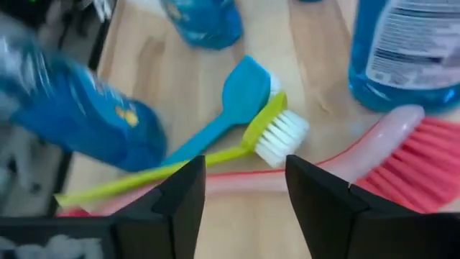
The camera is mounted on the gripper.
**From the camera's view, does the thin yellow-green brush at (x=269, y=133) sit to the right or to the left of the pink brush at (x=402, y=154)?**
left

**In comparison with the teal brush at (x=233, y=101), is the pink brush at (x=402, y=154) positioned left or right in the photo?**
right

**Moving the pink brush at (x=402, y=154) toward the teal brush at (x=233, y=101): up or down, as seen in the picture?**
up

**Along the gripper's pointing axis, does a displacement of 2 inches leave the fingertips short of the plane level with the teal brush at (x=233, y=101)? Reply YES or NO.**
YES

